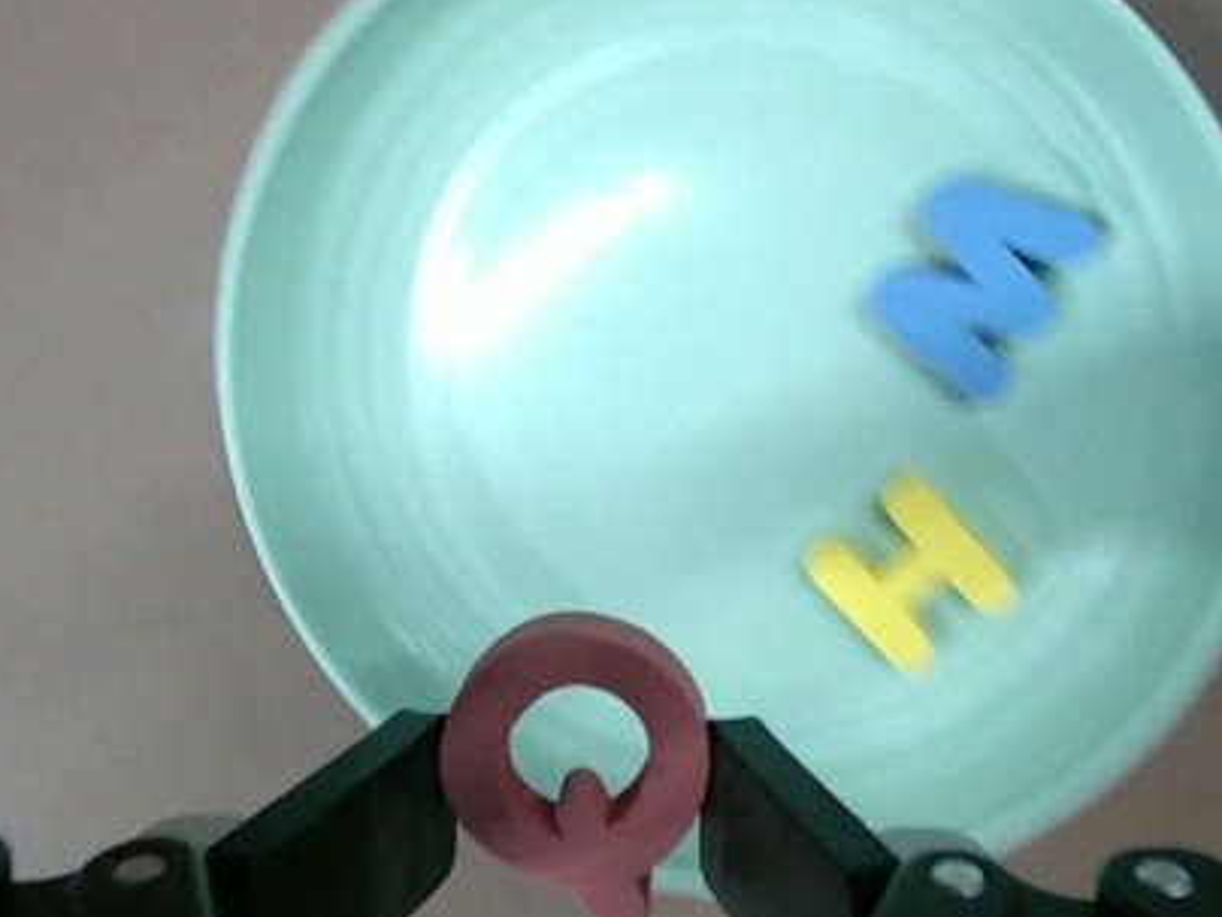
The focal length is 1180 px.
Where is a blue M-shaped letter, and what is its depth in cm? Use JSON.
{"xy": [1002, 234], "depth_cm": 21.4}
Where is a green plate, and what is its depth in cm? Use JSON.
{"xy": [588, 183], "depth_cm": 23.7}
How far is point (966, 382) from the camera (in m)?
0.22
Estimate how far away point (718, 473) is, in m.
0.24
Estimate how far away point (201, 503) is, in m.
0.28
